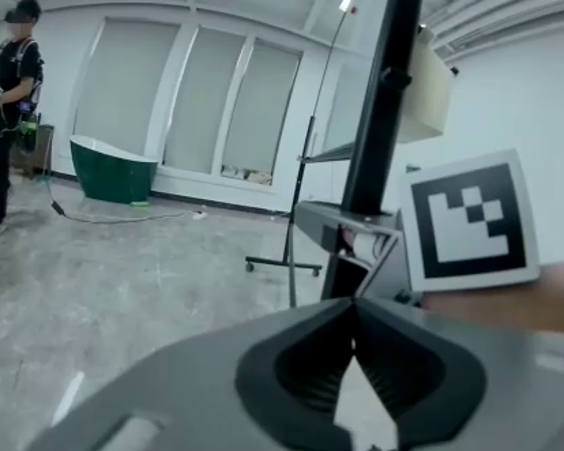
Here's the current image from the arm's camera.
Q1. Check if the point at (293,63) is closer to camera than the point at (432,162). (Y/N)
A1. N.

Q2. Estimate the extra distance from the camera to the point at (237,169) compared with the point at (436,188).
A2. 2.80 meters.

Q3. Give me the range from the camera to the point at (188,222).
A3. 2.17 meters.

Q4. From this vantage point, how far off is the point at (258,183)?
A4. 2.91 meters.

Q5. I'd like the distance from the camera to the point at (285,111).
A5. 2.69 meters.

